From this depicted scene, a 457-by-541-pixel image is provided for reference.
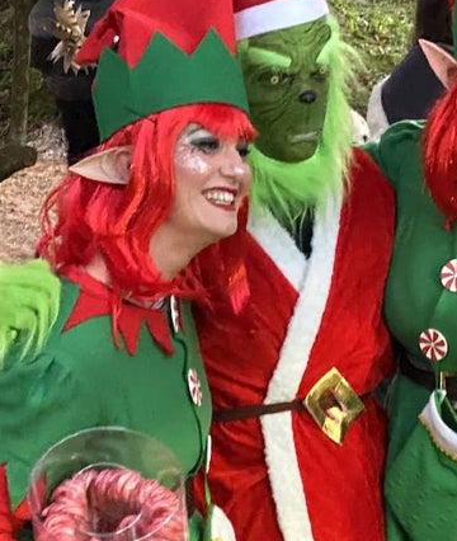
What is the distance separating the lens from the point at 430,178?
7.05 feet

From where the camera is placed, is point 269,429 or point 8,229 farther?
point 8,229

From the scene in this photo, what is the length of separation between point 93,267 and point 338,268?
0.42 meters

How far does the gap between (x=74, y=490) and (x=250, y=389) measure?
19.0 inches

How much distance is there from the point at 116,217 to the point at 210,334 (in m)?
0.34

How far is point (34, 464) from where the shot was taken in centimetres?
178

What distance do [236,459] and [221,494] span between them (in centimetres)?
6

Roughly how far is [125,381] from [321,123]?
533mm

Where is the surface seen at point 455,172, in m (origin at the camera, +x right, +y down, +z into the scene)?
(0.34, -0.15, 2.12)

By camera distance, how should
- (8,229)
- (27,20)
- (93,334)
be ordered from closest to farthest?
1. (93,334)
2. (27,20)
3. (8,229)

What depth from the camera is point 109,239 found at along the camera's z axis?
6.12ft

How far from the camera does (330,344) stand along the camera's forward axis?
2138 millimetres

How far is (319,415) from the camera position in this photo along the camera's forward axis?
215 centimetres

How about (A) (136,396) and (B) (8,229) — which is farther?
(B) (8,229)

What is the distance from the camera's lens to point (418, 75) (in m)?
3.07

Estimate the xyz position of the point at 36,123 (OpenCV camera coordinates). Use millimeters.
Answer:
(-935, -714, 6995)

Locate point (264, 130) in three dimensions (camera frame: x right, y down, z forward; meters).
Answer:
(0.05, -0.21, 2.10)

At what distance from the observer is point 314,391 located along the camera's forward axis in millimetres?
2139

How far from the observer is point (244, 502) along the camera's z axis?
85.4 inches

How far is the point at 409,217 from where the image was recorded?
2.22 meters

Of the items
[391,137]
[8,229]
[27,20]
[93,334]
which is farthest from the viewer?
[8,229]

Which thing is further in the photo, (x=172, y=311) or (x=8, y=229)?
(x=8, y=229)

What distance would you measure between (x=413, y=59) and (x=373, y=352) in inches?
43.5
